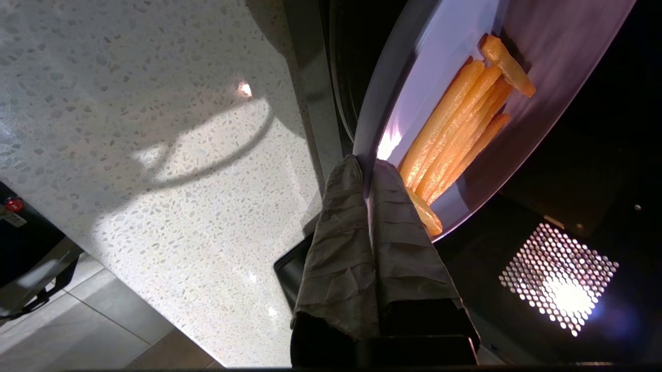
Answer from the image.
From the look of it, pixel [120, 28] is 14.9 cm from the camera.
Pixel [111, 289] is at a depth of 122.2 cm.
Of pixel [168, 175] and pixel [111, 143], the one in front from the camera's view is pixel [111, 143].
Pixel [570, 348] appears at a camera distance of 20.6 cm.
From the lens, pixel [250, 110] is about 22.2 cm away.
distance from pixel [250, 110] to pixel [111, 143] is roughly 8.2 cm
Pixel [267, 134] sits 24.4 cm from the camera.
